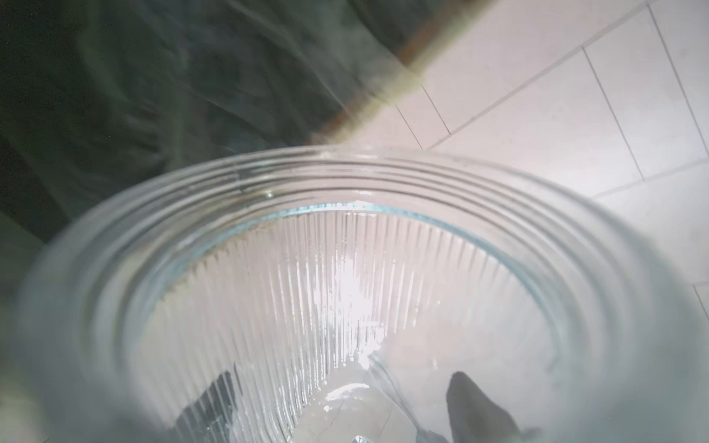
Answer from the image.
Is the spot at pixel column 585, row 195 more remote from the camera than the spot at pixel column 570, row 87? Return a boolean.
True
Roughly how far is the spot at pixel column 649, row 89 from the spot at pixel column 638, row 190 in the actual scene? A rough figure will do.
About 9 cm
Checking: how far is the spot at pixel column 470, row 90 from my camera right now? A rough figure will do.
About 30 cm
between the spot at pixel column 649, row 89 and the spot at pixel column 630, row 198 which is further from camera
The spot at pixel column 630, row 198
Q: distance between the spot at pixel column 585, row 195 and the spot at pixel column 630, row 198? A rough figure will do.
About 3 cm
